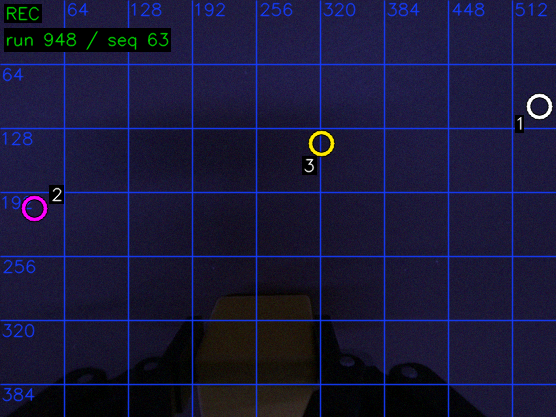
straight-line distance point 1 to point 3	9.6 cm.
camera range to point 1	14.6 cm.
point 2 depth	17.2 cm.
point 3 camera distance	15.5 cm.
